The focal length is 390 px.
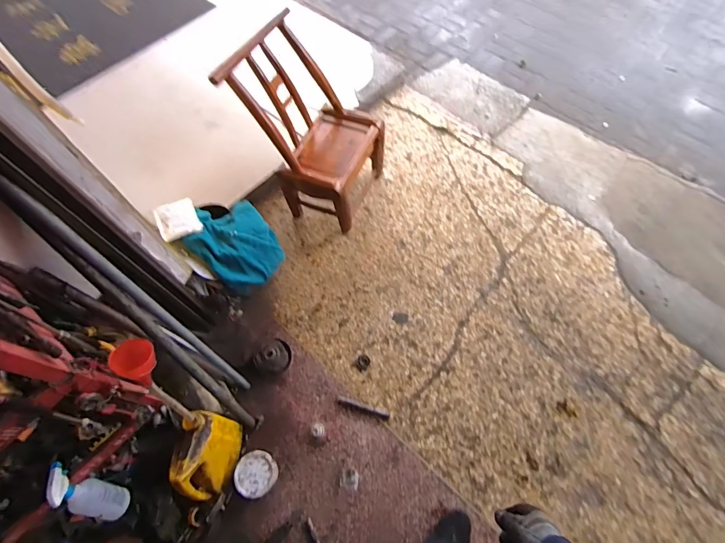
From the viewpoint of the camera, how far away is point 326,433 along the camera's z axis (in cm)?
138.6

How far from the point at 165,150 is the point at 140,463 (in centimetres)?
124.3

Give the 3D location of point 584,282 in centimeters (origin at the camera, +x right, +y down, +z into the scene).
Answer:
(94.6, 4.4, 166.9)

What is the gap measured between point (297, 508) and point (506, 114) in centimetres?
211.1

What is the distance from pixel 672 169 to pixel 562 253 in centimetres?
118.4

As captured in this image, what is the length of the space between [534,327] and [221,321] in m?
1.243

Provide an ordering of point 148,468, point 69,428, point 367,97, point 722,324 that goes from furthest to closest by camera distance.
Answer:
point 367,97, point 722,324, point 148,468, point 69,428

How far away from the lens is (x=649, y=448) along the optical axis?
141.7 cm

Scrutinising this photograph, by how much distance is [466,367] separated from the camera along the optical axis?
1.502 meters

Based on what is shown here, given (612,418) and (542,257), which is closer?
(612,418)

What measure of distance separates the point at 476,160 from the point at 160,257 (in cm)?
149.9

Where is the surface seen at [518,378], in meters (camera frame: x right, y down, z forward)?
(0.589, 0.402, 1.490)

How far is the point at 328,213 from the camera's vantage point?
1777mm

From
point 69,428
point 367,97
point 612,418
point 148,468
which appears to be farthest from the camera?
point 367,97

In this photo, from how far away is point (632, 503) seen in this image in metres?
1.341

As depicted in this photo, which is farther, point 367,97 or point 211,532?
point 367,97

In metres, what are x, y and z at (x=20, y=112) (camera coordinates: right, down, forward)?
(-0.633, -0.297, 0.722)

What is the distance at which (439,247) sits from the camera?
1725 millimetres

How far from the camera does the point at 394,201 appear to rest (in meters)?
1.819

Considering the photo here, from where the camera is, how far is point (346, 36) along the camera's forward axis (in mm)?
2289

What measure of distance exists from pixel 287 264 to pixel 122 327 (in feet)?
2.344

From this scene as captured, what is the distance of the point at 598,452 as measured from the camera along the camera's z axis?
140.9 cm

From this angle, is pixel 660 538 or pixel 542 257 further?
pixel 542 257
